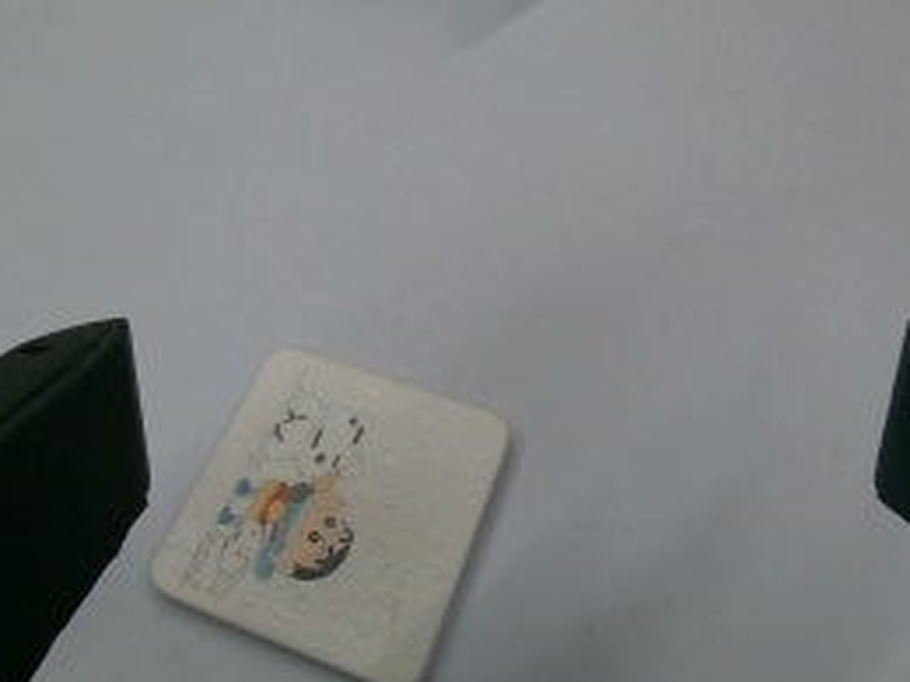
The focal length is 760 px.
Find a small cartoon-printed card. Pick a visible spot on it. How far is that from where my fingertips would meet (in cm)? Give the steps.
Where the fingertips would meet: pixel (523, 349), depth ≈ 11.2 cm
Small cartoon-printed card: pixel (323, 533), depth ≈ 15.0 cm
Ahead = object depth − fingertip depth = 15.0 − 11.2 = 3.8 cm
Right of the fingertips ≈ -3.6 cm
Down from the fingertips ≈ 3.7 cm
Total distance = √(ahead² + right² + down²) = √(3.8² + (-3.6)² + 3.7²) = 6.4 cm
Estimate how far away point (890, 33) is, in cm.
22.0
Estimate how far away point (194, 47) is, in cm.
23.8
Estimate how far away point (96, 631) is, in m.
0.147
